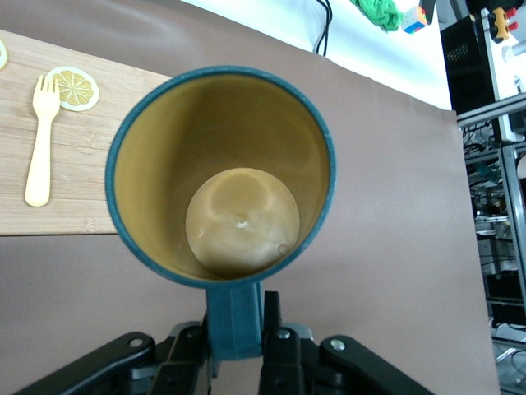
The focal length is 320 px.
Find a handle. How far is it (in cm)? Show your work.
Location: (39, 177)
Edges: (37, 206), (39, 118)
Apparent span = √((39 - 37)² + (206 - 118)²) = 88 px
True span ≈ 10.5 cm
Distance = focal length × true span / apparent span = 320 × 10.5 / 88 = 38.2 cm
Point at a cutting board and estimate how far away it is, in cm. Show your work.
Location: (76, 210)
Edges: (84, 53), (84, 233)
Apparent span = 233 - 53 = 180 px
True span ≈ 23.8 cm
Distance = focal length × true span / apparent span = 320 × 23.8 / 180 = 42.3 cm
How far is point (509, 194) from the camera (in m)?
1.53
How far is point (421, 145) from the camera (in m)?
0.97
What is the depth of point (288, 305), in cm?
57.6
